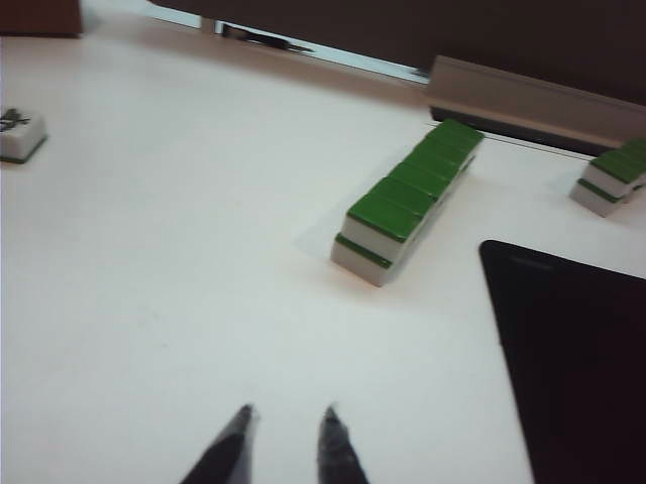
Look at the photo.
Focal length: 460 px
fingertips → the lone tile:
32.9 cm
